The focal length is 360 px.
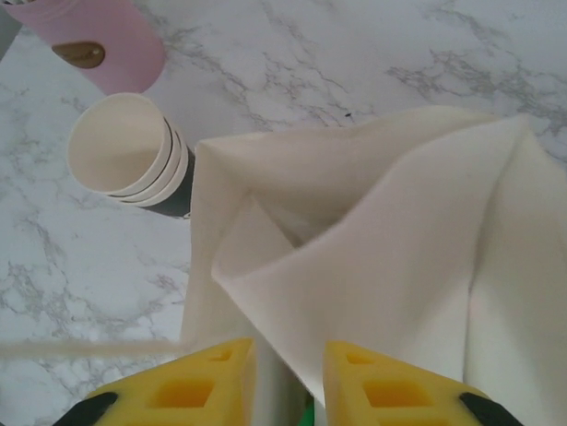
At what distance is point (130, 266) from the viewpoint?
418 mm

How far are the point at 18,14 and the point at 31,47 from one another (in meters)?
0.235

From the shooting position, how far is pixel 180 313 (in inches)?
15.44

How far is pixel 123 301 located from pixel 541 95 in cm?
50.5

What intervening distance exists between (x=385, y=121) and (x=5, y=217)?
0.529 m

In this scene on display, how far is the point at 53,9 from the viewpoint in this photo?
1.136 feet

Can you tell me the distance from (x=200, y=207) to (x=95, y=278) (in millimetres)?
357

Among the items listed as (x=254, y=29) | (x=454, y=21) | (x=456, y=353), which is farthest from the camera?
(x=254, y=29)

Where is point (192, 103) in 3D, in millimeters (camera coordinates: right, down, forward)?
(-115, -138, 459)

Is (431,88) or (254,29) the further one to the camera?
(254,29)

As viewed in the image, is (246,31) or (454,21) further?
(246,31)

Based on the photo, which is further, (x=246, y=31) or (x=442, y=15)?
(x=246, y=31)

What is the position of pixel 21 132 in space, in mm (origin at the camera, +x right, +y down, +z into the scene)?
(-364, -112, 505)

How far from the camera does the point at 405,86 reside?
0.408m

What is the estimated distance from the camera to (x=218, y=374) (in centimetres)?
7.0

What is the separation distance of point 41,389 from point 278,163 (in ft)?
1.416

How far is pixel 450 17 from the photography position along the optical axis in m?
0.418

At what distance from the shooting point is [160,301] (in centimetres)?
40.0

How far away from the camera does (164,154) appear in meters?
0.287

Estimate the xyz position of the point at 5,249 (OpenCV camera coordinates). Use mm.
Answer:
(-354, 46, 460)

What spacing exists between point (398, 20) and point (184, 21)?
11.12 inches

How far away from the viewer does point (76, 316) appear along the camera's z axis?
416 mm

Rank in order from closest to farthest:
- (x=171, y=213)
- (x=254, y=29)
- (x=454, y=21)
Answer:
(x=171, y=213)
(x=454, y=21)
(x=254, y=29)
